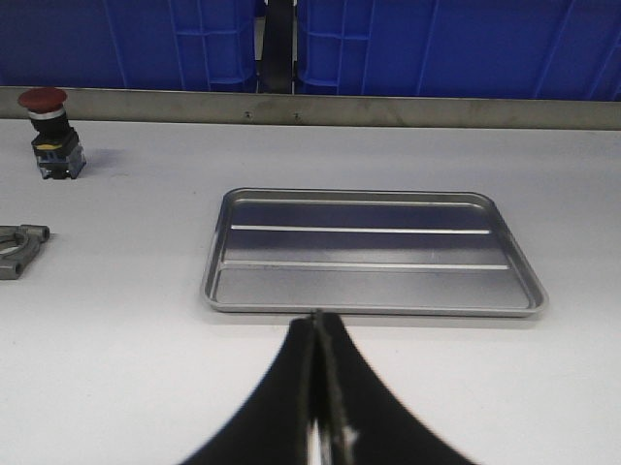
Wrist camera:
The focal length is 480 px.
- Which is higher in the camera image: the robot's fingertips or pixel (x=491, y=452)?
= the robot's fingertips
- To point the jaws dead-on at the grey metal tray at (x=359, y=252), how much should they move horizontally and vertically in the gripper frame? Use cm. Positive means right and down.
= (3.6, 8.3)
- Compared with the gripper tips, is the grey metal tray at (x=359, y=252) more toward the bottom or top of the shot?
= top
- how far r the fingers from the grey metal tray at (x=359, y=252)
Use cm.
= 26.1
